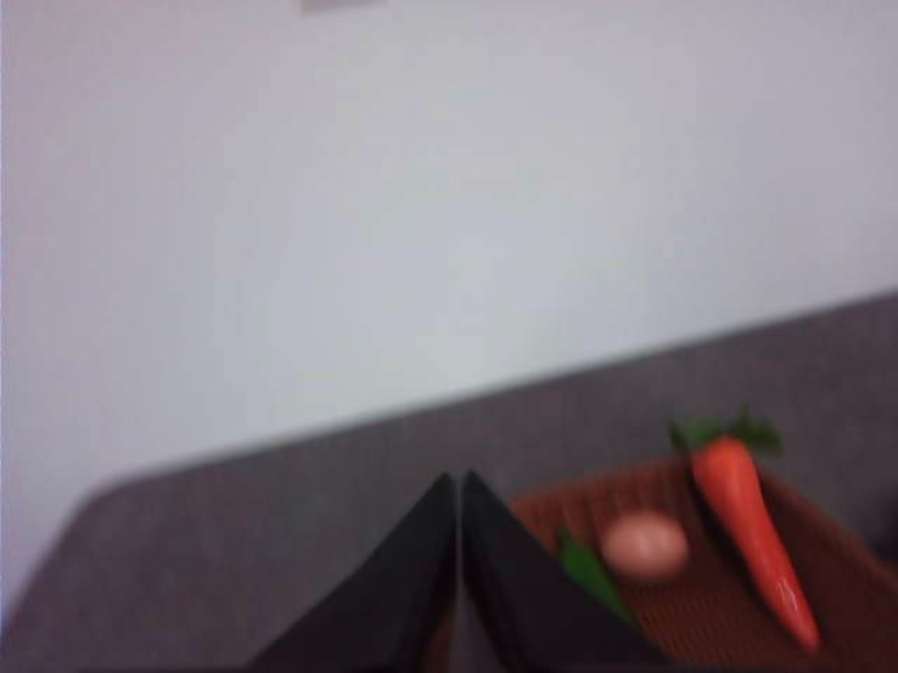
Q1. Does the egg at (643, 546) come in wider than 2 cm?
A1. Yep

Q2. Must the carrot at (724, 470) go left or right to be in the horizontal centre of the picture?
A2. Left

